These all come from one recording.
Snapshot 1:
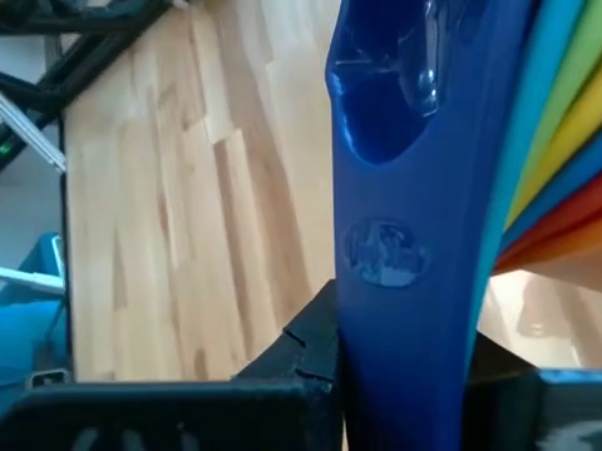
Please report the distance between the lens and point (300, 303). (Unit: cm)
35.1 cm

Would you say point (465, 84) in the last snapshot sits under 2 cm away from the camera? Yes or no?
no

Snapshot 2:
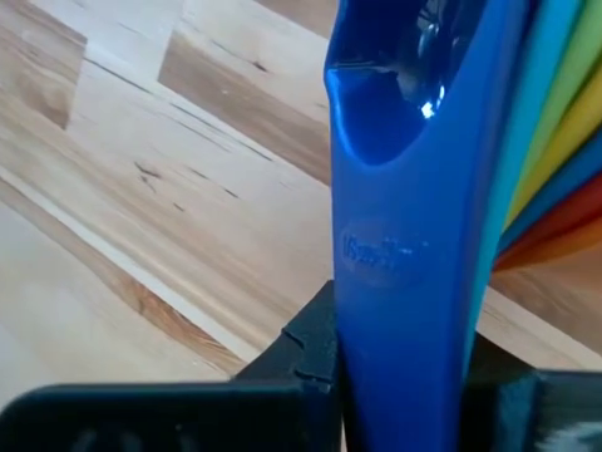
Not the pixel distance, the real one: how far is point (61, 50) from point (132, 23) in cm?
4.2 cm

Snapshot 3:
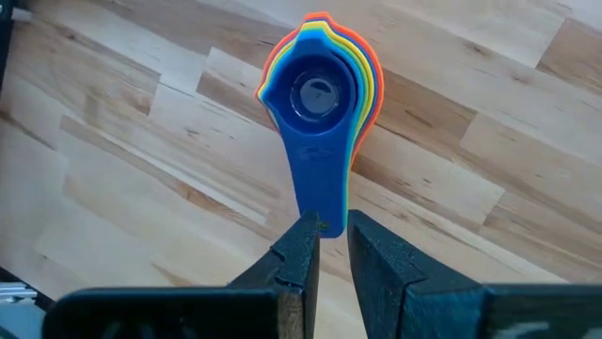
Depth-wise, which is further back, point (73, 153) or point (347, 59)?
point (73, 153)

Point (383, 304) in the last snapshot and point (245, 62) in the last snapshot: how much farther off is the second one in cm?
20.2 cm

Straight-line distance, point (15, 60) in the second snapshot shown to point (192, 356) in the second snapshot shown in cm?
16.4 cm

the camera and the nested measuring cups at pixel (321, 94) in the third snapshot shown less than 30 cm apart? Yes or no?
yes

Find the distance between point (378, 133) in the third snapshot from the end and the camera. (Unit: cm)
6.6 cm

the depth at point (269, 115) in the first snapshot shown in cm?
40.0 cm

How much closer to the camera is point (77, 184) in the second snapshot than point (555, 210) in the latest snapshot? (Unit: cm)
3.9 cm

